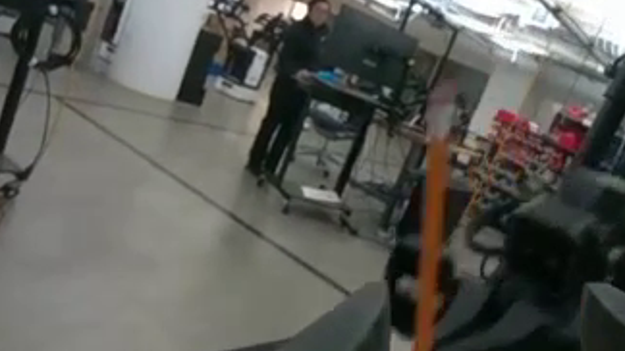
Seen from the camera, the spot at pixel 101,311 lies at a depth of 2.38 m.
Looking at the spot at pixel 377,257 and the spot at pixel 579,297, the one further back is the spot at pixel 377,257.
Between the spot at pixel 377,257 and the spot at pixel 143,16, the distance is 2.79 m.
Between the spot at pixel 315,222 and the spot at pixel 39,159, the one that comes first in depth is the spot at pixel 39,159.
